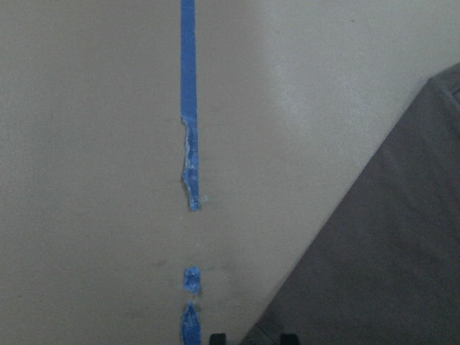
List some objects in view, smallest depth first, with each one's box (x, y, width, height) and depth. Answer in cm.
1. blue tape: [182, 302, 19, 43], 15.9 cm
2. blue tape: [184, 267, 17, 27], 16.9 cm
3. dark gray cloth: [242, 64, 218, 281], 17.7 cm
4. blue tape: [181, 0, 19, 211], 20.6 cm

